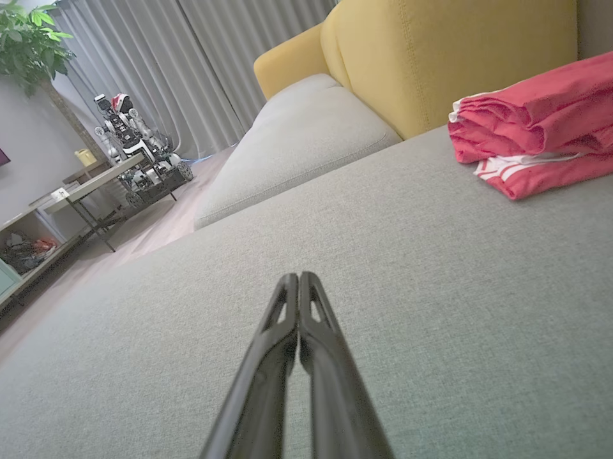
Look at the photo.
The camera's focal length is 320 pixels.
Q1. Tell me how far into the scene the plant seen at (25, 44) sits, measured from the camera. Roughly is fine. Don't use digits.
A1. Two hundred eighty-eight centimetres

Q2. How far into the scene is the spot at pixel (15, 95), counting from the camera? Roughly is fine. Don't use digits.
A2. Two hundred sixty-six centimetres

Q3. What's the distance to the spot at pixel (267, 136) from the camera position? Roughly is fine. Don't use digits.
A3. One hundred seven centimetres

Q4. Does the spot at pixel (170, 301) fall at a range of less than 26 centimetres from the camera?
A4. No

